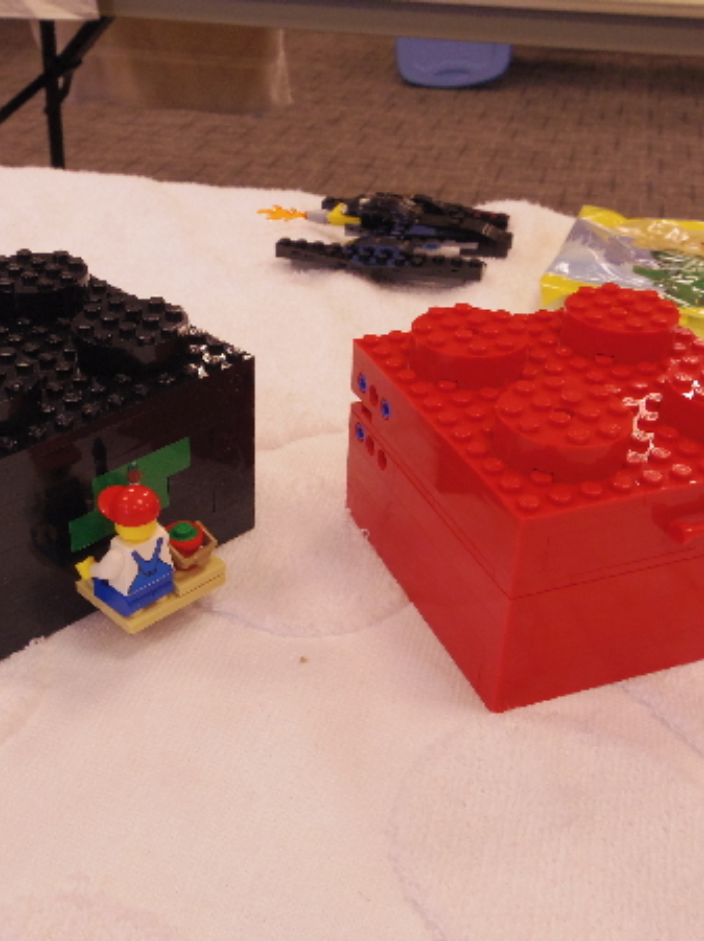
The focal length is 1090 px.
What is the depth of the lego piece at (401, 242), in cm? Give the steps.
Opposite edges: (277, 241), (512, 239)
True size: about 11.5 cm
Apparent size = sqrt((512 - 277)^2 + (241 - 239)^2) = 235 px
Distance from the camera = focal length * true size / apparent size = 1090 * 11.5 / 235 = 53.3 cm
